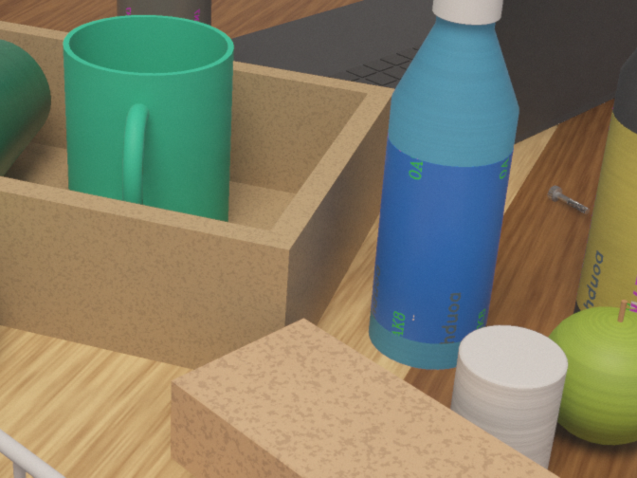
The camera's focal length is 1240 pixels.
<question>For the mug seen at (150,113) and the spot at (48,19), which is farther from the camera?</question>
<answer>the spot at (48,19)</answer>
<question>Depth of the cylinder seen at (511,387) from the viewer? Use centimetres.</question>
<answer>~49.4 cm</answer>
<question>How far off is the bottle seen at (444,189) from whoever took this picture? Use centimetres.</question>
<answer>~55.3 cm</answer>
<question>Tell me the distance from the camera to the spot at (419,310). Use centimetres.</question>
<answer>~58.6 cm</answer>
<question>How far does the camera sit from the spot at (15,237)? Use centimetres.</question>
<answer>~58.3 cm</answer>
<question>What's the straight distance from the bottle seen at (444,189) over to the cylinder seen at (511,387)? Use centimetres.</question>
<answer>~10.2 cm</answer>
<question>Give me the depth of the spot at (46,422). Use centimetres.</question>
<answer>~54.7 cm</answer>
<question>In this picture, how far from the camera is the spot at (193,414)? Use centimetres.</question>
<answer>~50.6 cm</answer>
